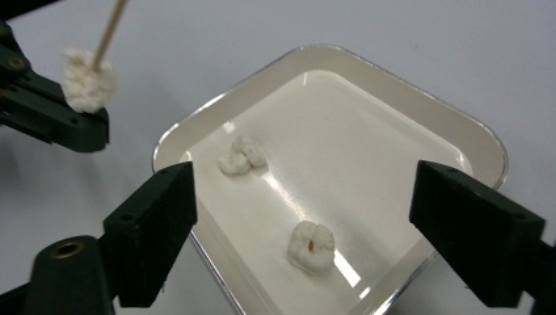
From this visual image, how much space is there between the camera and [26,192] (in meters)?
0.19

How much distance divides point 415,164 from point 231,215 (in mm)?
105

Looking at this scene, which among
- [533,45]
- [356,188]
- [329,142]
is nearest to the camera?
[356,188]

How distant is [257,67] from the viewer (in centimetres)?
23.2

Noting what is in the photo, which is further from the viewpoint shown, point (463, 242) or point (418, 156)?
point (418, 156)

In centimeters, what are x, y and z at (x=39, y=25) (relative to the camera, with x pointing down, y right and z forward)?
(-15.6, -28.1, 33.5)

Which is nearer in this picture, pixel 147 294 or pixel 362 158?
pixel 147 294

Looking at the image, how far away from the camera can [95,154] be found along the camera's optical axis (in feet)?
0.67

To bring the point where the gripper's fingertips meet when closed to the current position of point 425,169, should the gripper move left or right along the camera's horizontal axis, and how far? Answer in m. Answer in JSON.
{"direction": "right", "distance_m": 0.037}

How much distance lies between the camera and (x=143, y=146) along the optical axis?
7.91 inches

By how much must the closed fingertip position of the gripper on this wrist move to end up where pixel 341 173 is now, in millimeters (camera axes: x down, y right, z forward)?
(3, 27, 49)

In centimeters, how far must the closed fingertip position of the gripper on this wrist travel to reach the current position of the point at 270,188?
5.3

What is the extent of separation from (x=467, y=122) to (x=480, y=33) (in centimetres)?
11.2

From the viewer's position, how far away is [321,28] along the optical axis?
0.25m

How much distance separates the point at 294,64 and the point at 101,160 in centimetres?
15.4

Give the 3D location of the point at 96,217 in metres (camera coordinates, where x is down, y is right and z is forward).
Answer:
(0.037, -0.110, 0.173)

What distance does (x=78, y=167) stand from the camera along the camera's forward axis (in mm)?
199

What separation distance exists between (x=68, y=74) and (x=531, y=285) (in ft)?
0.58

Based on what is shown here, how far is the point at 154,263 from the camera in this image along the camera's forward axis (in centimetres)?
6.5

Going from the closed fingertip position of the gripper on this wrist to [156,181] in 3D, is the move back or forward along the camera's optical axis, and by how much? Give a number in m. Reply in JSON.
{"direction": "back", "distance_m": 0.034}

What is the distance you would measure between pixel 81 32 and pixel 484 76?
38.6 centimetres

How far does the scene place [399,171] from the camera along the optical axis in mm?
157

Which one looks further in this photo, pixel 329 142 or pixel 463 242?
pixel 329 142

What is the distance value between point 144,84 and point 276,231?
178 millimetres

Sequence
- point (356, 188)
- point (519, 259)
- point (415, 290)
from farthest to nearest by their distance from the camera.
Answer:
point (356, 188) → point (415, 290) → point (519, 259)

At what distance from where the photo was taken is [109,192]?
182 millimetres

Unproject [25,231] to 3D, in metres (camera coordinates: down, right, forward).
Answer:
(0.046, -0.155, 0.174)
